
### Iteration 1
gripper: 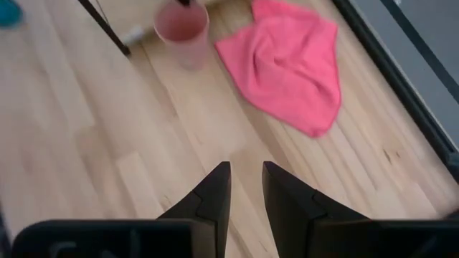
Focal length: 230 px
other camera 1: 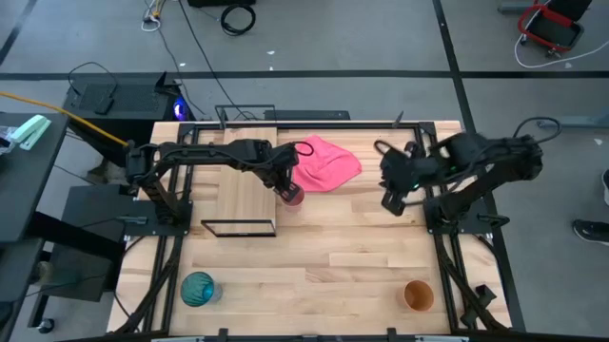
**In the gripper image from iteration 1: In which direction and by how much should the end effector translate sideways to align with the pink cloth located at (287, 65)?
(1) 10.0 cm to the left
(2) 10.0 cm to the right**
(2) 10.0 cm to the right


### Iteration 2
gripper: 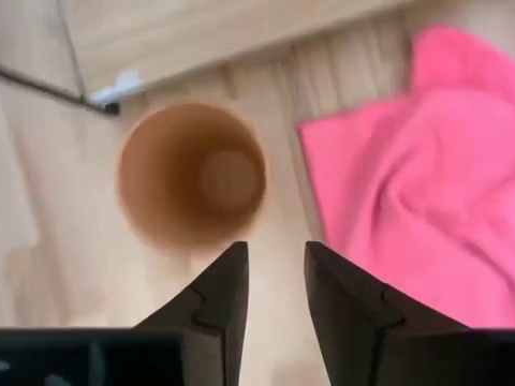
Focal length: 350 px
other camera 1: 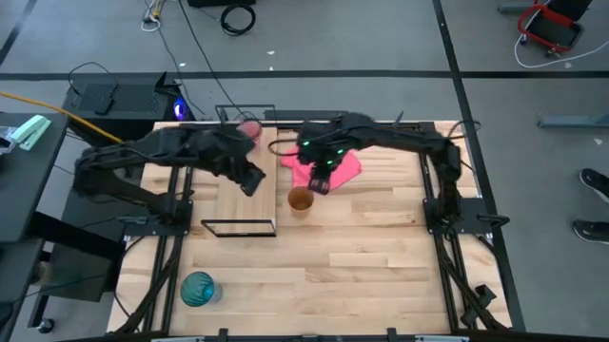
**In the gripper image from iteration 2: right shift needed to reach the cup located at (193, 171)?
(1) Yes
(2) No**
(2) No

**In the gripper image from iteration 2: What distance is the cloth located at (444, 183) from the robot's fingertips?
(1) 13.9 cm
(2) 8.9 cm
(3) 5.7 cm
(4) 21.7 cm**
(4) 21.7 cm

